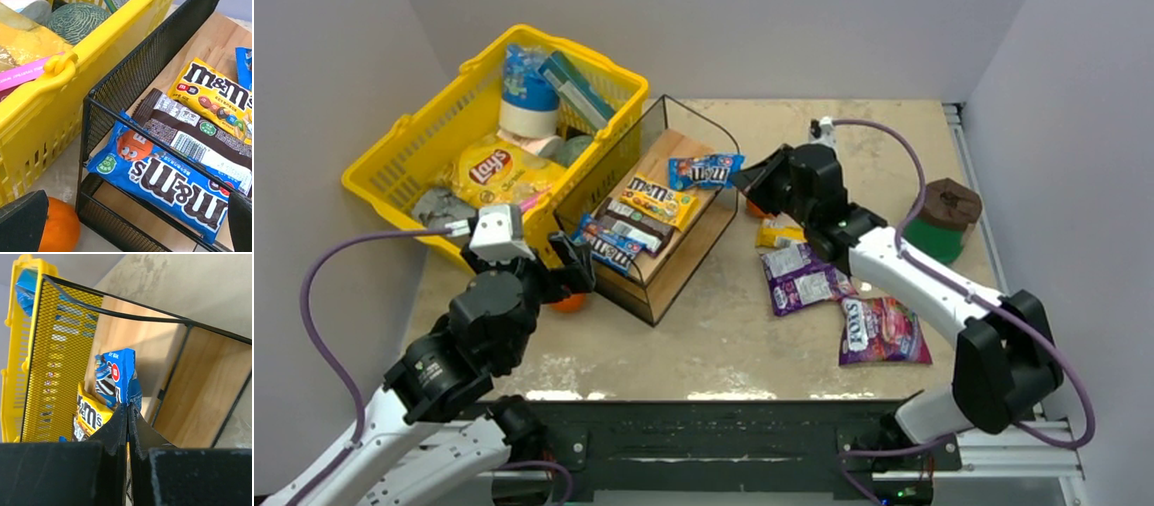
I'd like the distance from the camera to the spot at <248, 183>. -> 27.1 centimetres
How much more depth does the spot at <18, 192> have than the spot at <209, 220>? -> 13.1 centimetres
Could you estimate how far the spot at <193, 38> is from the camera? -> 38.4 centimetres
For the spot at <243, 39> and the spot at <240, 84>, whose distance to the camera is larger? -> the spot at <243, 39>
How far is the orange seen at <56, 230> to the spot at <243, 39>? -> 32.8 centimetres
